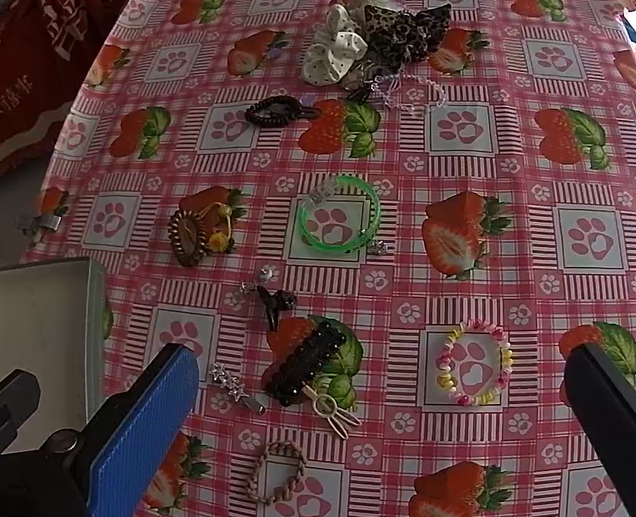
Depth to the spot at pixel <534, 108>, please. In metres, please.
0.414 metres
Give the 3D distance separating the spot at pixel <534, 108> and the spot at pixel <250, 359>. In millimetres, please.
390 millimetres
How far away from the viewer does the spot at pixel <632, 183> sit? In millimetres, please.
363 millimetres
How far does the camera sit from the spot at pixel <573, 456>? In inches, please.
11.4 inches
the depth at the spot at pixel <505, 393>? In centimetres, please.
32.3 centimetres
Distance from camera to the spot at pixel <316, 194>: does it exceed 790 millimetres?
no
